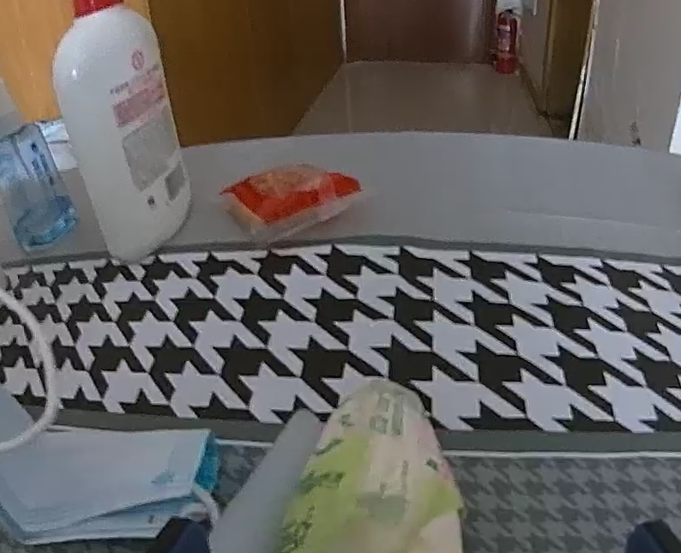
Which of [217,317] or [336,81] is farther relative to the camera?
[336,81]

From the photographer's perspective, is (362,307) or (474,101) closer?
(362,307)

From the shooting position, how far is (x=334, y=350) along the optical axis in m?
0.222

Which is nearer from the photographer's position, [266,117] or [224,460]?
[224,460]

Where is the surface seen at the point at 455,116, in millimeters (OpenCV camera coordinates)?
(549, -827, 2542)

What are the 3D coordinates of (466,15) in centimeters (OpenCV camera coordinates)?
(77.9, -183.7, 323.8)

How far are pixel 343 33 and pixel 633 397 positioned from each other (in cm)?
372.3

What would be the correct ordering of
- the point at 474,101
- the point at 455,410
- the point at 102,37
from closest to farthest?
the point at 455,410
the point at 102,37
the point at 474,101

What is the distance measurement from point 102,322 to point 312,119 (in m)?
2.521

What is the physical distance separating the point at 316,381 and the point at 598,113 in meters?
1.776

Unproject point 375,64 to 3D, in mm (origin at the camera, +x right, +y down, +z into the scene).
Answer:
(197, -1491, 3473)

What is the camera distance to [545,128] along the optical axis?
2391mm

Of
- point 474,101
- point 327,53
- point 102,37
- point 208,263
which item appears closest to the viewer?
point 102,37

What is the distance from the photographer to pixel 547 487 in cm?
15.7

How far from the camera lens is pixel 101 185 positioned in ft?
0.889

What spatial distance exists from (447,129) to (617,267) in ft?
7.529

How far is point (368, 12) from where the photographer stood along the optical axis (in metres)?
3.341

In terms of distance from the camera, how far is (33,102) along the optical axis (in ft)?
4.431

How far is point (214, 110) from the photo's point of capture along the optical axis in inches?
64.64

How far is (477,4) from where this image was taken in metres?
3.176

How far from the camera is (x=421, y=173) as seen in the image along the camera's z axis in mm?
346

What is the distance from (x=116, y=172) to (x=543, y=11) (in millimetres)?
2802

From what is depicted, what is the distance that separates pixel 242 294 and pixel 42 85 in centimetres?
148.0
